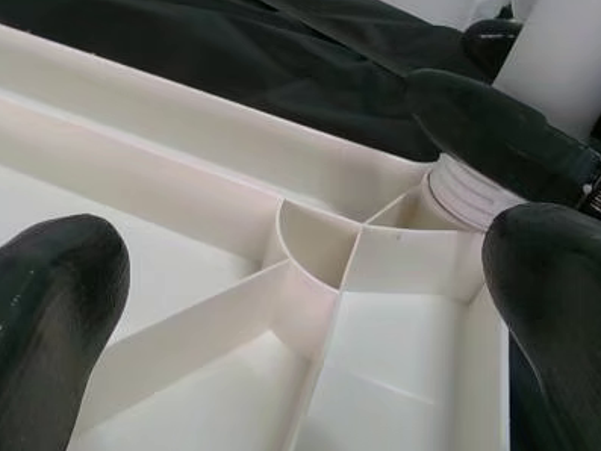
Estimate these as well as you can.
Could you estimate how far the surface at [71, 173] is from the camera (centimetres)?
Answer:
24.1 cm
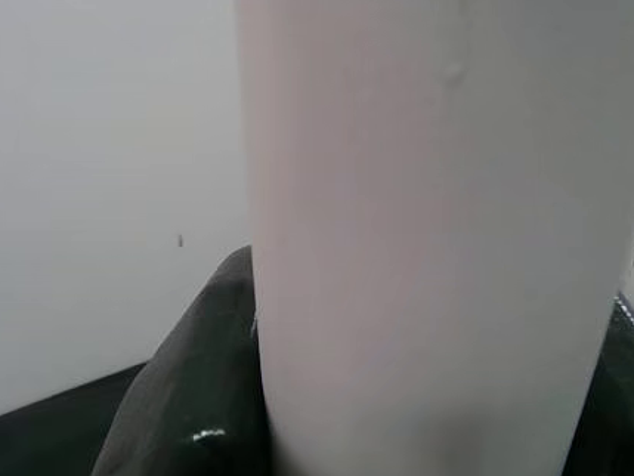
Could you estimate how far the surface at [222, 302] is from the camera (centimetres)?
Answer:
6.9 cm
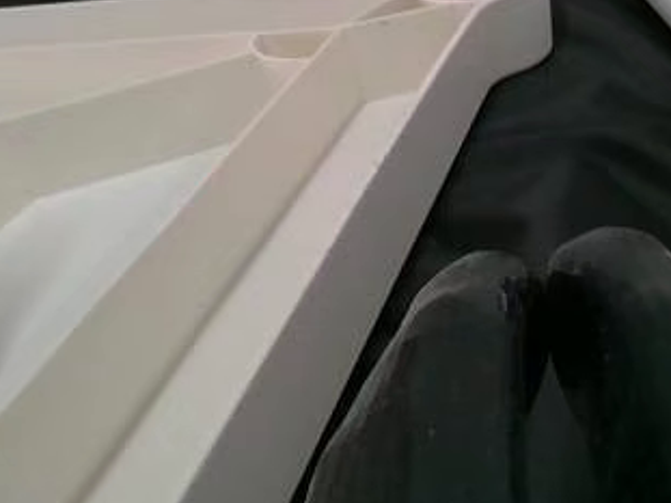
Could you estimate how far the surface at [600, 301] is from the camera (centimetres)?
Answer:
7.7 cm
